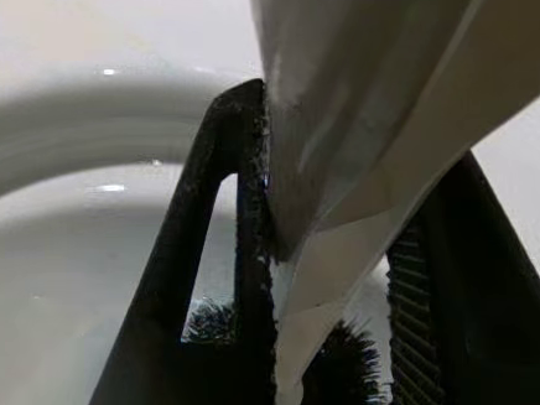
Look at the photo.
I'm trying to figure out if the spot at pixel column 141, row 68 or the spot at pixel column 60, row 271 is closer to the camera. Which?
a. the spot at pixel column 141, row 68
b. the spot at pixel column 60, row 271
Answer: a.
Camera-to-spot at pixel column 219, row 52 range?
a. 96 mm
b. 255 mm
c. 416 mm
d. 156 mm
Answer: b.
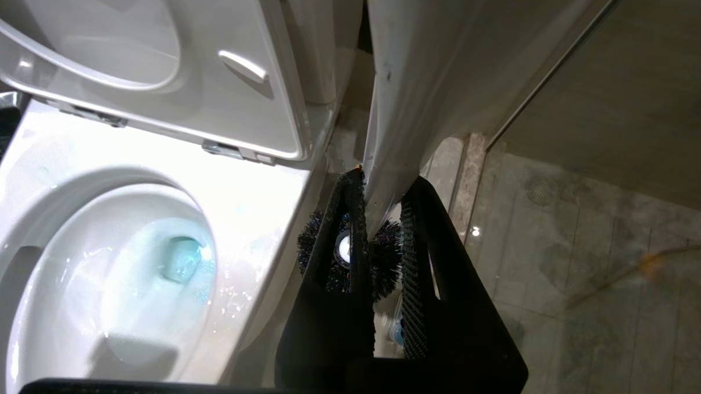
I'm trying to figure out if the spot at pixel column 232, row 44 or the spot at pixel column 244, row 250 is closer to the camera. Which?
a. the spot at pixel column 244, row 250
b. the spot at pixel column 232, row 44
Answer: b.
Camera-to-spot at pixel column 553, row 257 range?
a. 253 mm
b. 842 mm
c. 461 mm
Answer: b.
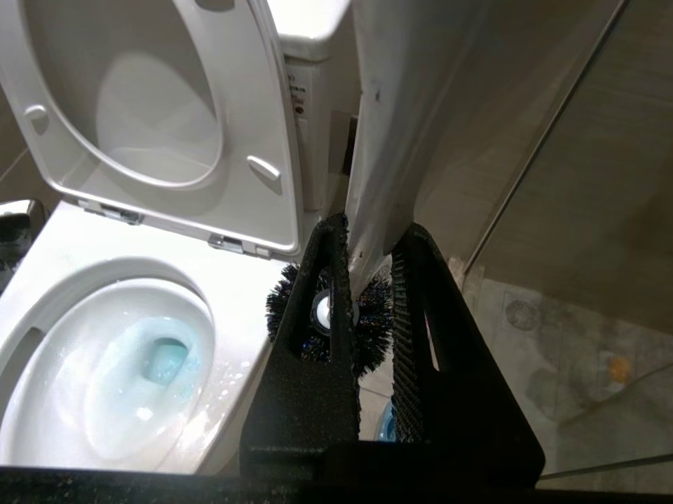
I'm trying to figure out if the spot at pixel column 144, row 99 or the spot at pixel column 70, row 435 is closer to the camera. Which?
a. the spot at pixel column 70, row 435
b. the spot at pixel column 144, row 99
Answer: b.
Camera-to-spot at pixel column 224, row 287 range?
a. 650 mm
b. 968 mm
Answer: a.
